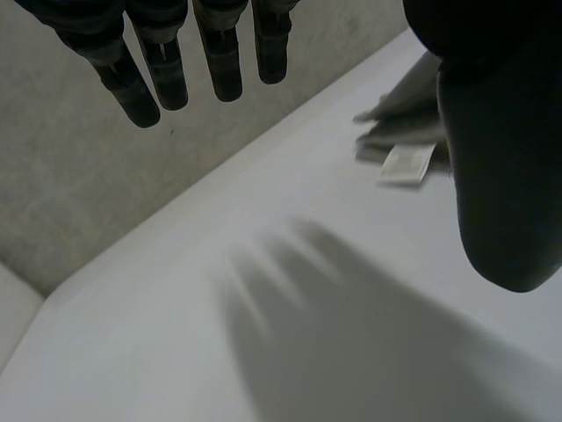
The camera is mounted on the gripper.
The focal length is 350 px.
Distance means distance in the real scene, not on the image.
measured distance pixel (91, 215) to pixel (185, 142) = 21.0 cm
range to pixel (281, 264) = 25.7 cm
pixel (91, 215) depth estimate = 60.5 cm
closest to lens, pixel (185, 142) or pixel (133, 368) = Pixel (133, 368)
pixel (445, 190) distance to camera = 21.9 cm
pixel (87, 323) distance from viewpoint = 38.0 cm
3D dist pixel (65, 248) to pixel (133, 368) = 44.2 cm
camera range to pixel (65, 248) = 60.2 cm
